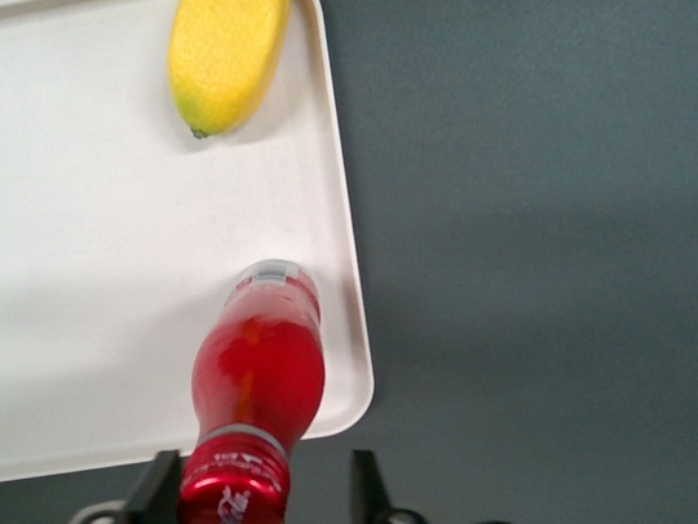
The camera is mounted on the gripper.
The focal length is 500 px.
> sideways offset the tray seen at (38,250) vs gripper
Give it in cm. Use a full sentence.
Laterally, the tray seen at (38,250) lies away from the gripper tips by 14.0 cm to the left.
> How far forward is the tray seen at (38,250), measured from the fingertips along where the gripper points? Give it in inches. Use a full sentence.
Looking down the gripper's axis, the fingertips are behind the tray seen at (38,250) by 5.8 in.
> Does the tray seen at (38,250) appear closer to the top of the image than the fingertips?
Yes.
